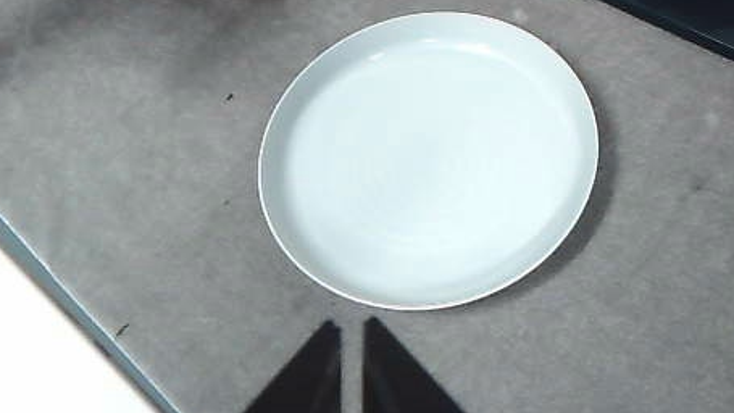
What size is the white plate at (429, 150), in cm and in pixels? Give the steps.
True size ≈ 18.3 cm
Edges: (260, 161), (596, 161)
Size in the image = 596 - 260 = 336 px
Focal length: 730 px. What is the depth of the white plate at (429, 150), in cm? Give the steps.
Distance from the camera = focal length × true size / size in the image = 730 × 18.3 / 336 = 39.8 cm
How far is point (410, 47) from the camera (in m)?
0.44
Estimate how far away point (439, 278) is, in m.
0.37
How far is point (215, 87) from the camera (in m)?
0.48
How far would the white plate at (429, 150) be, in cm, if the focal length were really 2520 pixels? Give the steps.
Distance from the camera = focal length × true size / size in the image = 2520 × 18.3 / 336 = 137.2 cm
